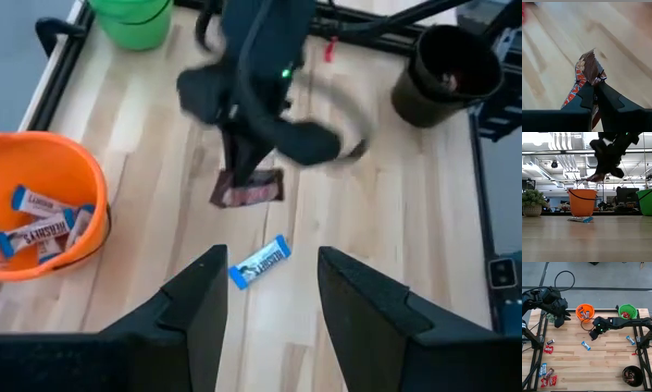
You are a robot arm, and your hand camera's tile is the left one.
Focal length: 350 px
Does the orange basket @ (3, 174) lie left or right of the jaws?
left
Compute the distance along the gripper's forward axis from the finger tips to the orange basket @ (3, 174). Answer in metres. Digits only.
0.31
